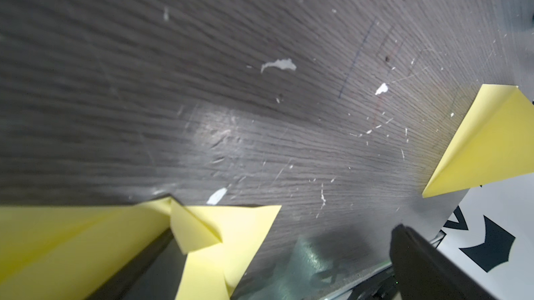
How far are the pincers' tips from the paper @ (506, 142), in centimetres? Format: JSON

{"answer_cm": 31.0}

